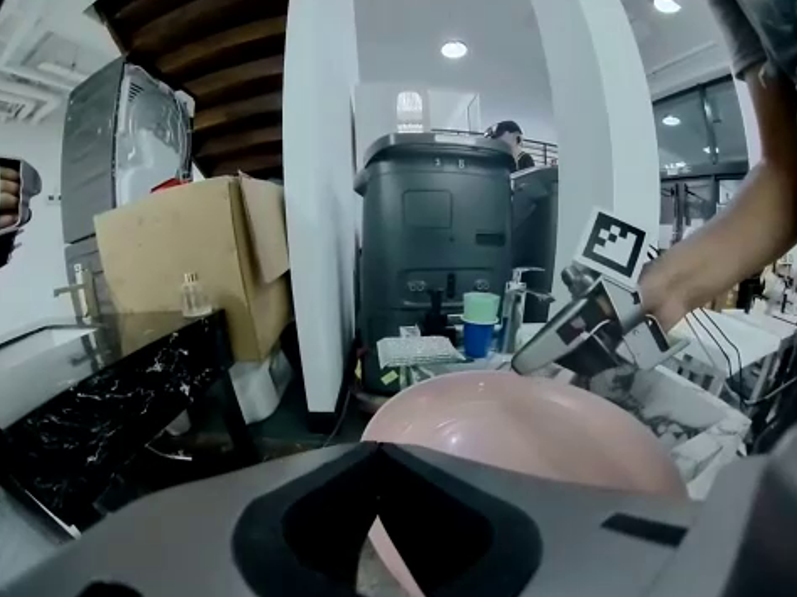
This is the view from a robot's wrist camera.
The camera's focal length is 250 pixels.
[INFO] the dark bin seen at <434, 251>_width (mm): 512
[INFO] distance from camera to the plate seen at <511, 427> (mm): 242
